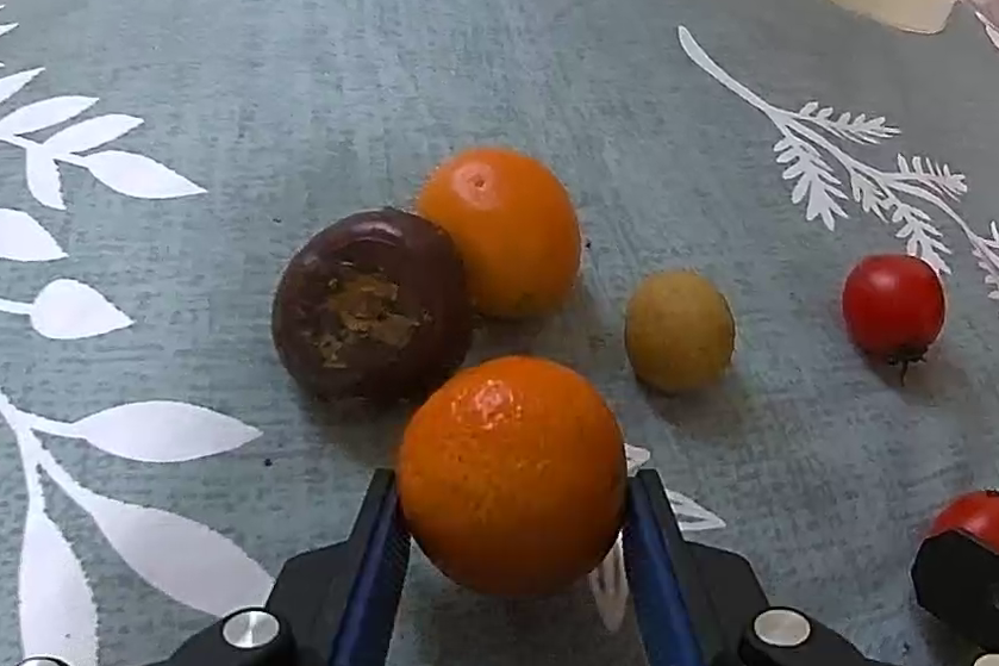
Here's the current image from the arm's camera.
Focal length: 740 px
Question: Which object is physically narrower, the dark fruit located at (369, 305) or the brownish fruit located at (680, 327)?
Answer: The brownish fruit

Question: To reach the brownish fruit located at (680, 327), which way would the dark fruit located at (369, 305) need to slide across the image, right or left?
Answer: Right

